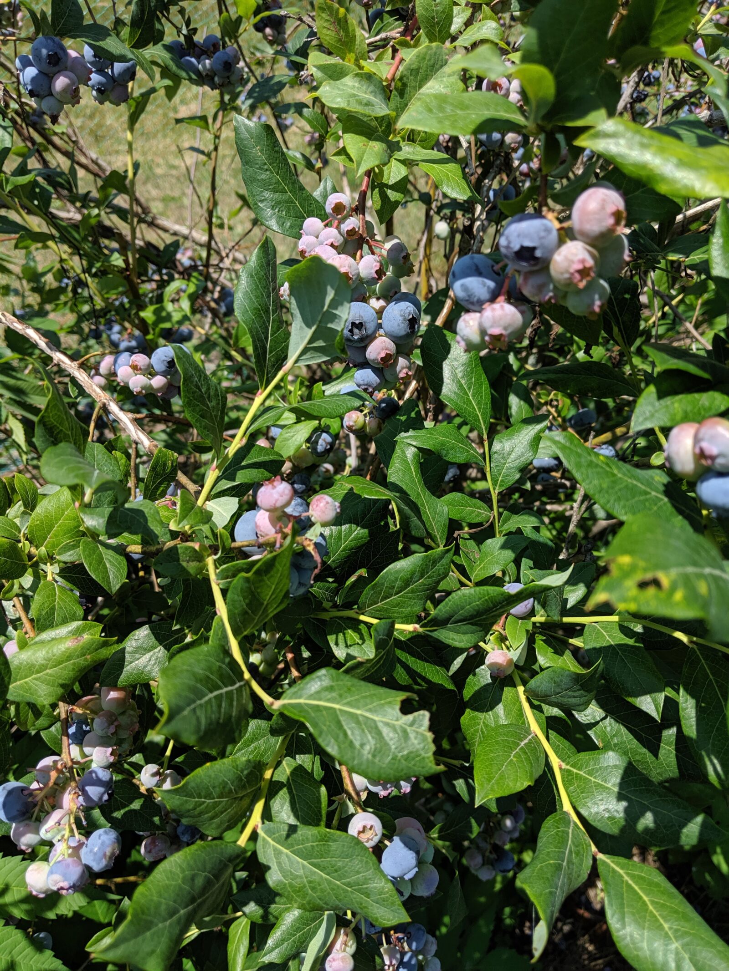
Input: Next: overall length of the cluster of blueberries at (368, 305). No need to be exact.
Output: About 9 cm
Input: Judging by the image, how wide do you think the cluster of blueberries at (368, 305) is? No need to be exact.
Output: About 5 cm
Input: What's the biggest dimension of the green leaf at (362, 724)? No need to be exact.
Output: About 5 cm
Input: From this photo, how wide is the green leaf at (362, 724)? No need to be exact.
Output: About 2 cm
Input: Is it the yellow-green stem at (234, 640) or the pink unripe blueberry at (598, 215) that's closer to the camera?
Output: The pink unripe blueberry
Input: Camera-wise, the cluster of blueberries at (368, 305) or the ripe blue blueberry at (529, 241), which is closer?
Output: The ripe blue blueberry
Input: narrower than 3 cm, the pink unripe blueberry at (598, 215)?
Output: Yes
